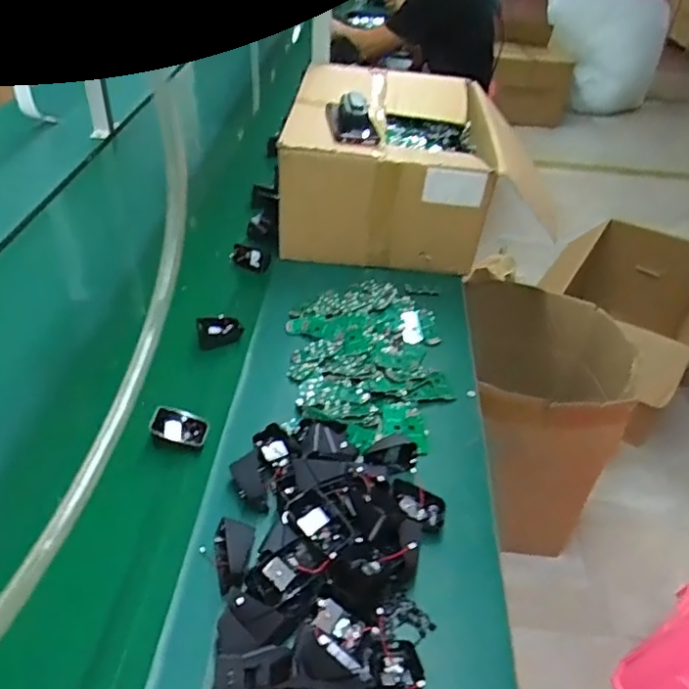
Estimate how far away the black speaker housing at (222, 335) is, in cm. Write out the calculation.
Edges: (196, 332), (243, 332)
Real size ≈ 7.2 cm
Size in pixels = 243 - 196 = 47 px
Focal length ≈ 600 px
Depth = focal length · real size / size in pixels = 600 · 7.2 / 47 = 91.9 cm
